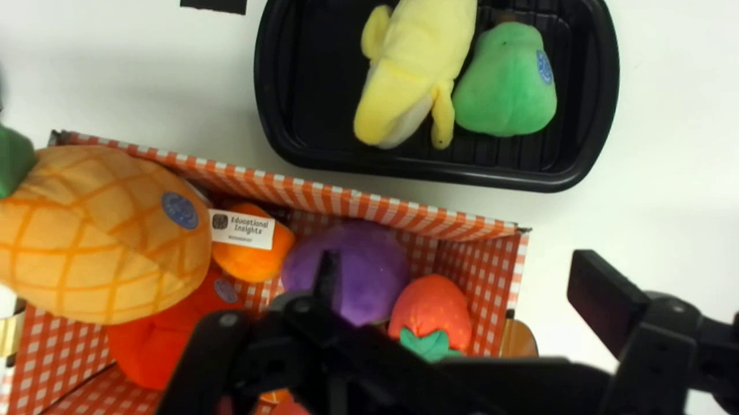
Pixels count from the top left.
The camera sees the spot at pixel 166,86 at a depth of 324 millimetres.
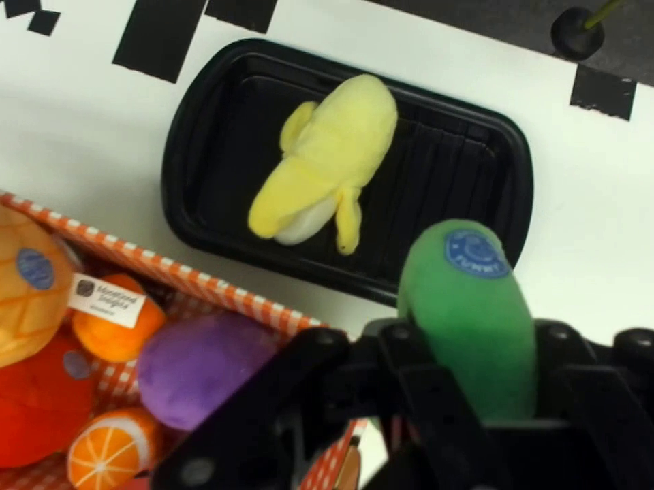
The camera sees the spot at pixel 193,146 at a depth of 357 millimetres.
